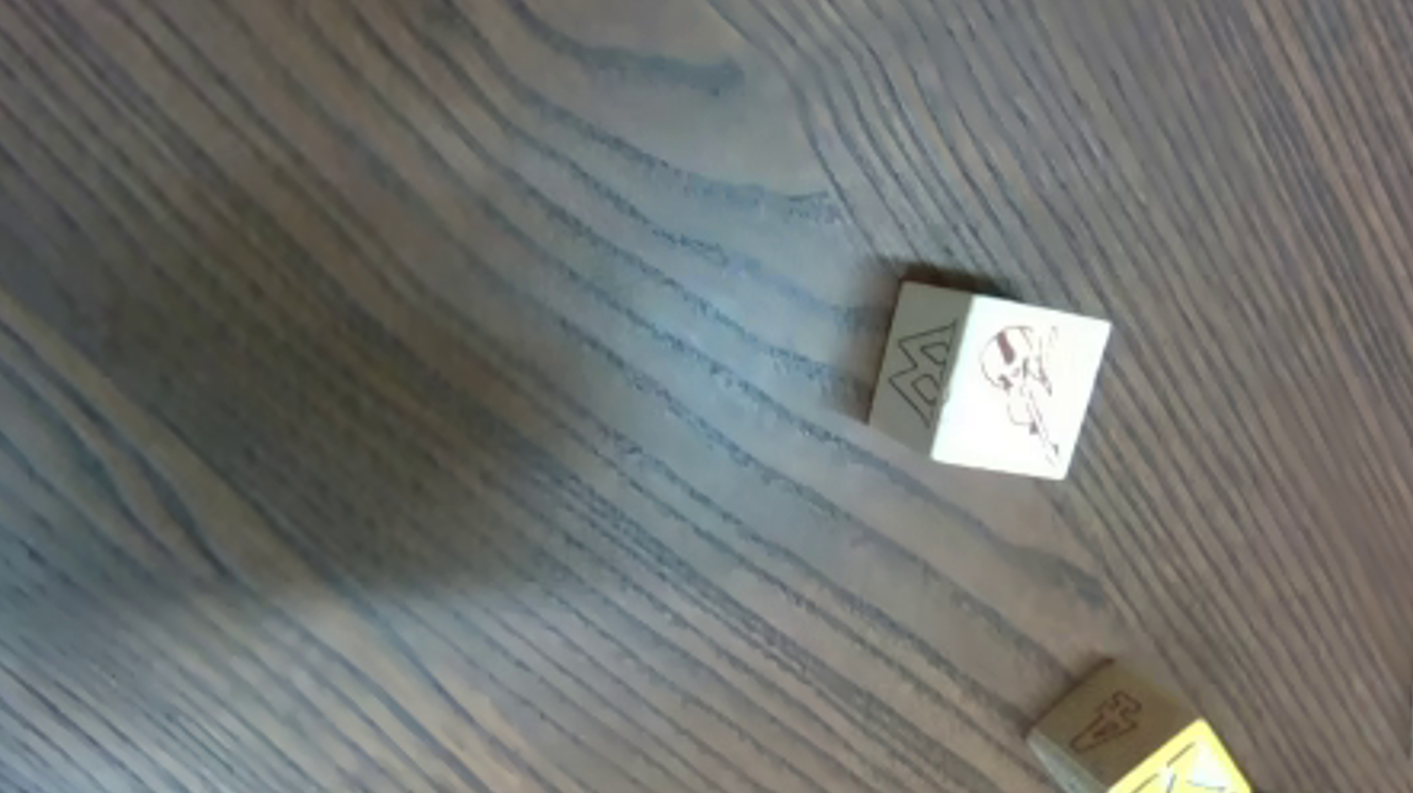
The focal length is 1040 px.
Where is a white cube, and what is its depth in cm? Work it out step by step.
Pixel: (986, 382)
Edge pixels: (884, 362), (1087, 405)
Size in pixels = √((1087 − 884)² + (405 − 362)²) = 208 px
Real size ≈ 3.8 cm
Distance = focal length × real size / size in pixels = 1040 × 3.8 / 208 = 19.0 cm
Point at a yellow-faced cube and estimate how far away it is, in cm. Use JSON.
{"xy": [1130, 749], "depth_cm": 22.8}
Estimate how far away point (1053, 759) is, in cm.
24.3
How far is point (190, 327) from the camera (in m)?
0.182
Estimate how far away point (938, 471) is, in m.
0.225
